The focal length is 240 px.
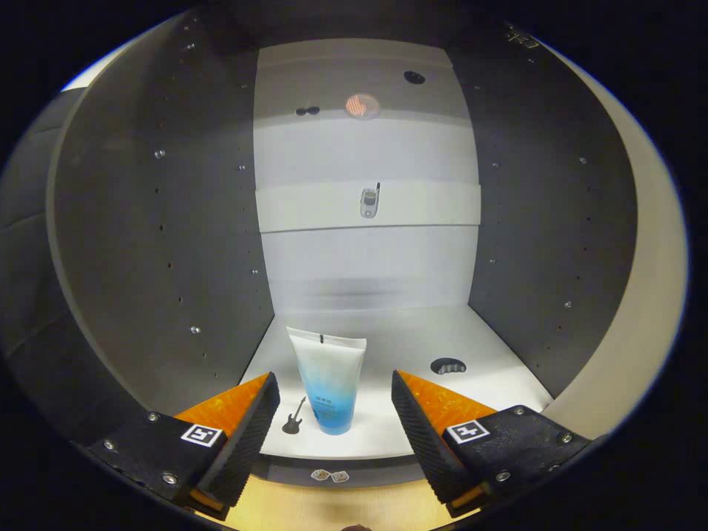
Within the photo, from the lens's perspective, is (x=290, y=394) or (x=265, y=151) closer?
(x=290, y=394)

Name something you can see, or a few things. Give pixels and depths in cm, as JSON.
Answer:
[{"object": "blue-and-white squeeze tube", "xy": [330, 383], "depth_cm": 13.0}, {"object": "open cabinet", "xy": [376, 148], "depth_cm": 31.1}, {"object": "small guitar-shaped sticker", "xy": [292, 422], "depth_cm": 17.5}, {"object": "small phone sticker", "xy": [369, 200], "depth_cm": 33.2}]

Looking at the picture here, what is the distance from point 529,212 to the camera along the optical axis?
0.727 ft

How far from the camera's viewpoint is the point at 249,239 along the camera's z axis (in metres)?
0.298

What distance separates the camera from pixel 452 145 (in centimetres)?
30.9

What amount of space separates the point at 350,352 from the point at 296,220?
0.858 ft

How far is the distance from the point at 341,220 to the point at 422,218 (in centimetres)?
11.8

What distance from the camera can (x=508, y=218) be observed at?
26.8 centimetres

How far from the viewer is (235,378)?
0.215 m

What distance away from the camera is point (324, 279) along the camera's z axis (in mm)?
367

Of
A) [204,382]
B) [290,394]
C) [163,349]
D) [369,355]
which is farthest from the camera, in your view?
[369,355]

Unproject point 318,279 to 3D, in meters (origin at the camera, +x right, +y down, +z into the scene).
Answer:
(-0.054, 0.024, 0.365)

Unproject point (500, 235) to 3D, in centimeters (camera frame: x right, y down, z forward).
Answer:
(20.5, -5.0, 29.3)

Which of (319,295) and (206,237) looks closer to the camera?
(206,237)

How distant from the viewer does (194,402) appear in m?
0.134

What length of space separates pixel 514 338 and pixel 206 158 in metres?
0.425

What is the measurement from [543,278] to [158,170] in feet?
1.218

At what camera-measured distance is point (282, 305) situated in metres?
0.378
